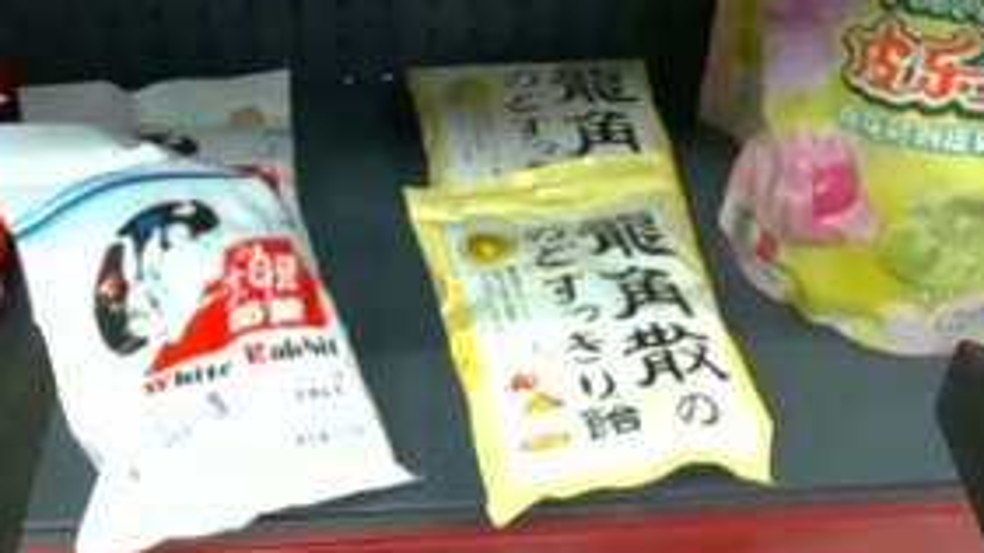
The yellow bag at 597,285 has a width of 118 millimeters.
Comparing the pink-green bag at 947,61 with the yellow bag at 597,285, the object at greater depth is the yellow bag.
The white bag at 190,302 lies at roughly 467 millimeters from the camera.
